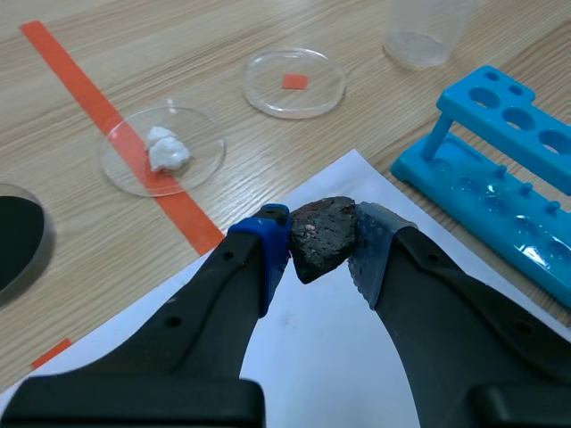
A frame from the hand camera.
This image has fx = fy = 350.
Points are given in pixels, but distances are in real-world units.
Compute the norm of the vector from the point at (32, 210) to the point at (199, 305). Answer in a sentence.
The real-world distance between the point at (32, 210) and the point at (199, 305) is approximately 21.0 cm.
How much distance separates the camera from the point at (199, 305)? Tell me briefly.
The depth of the point at (199, 305) is 7.6 cm.
What's the spatial distance between the point at (315, 74) and the point at (168, 160)? Answer in a sentence.
In the real scene, the point at (315, 74) and the point at (168, 160) are separated by 15.9 cm, point to point.
Along the viewing direction, how far away is the point at (32, 210)? Tell me briefly.
The point at (32, 210) sits 22.4 cm from the camera.
Find the distance between the point at (315, 74) and the camera. Tell me briefly.
The camera depth at the point at (315, 74) is 31.8 cm.
Is the camera closer to the point at (168, 160) than to the point at (94, 82)? (yes/no)
Yes
How far away from the viewer does the point at (312, 322) sit? Answer in a sentence.
The z-distance from the camera to the point at (312, 322) is 19.8 cm.
